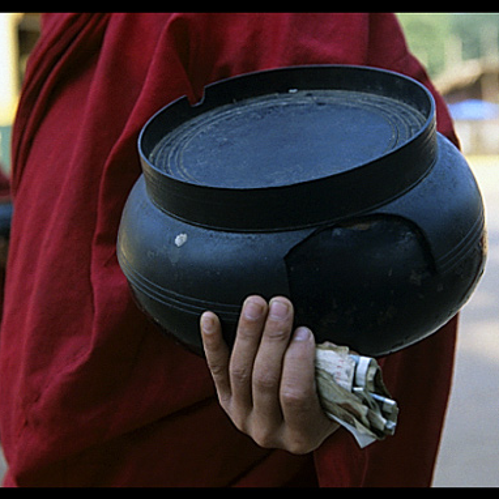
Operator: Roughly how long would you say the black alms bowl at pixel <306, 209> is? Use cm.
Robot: 24.1 centimetres
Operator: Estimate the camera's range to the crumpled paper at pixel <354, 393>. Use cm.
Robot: 82.9 centimetres
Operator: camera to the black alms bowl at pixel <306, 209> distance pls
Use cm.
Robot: 82.9 centimetres
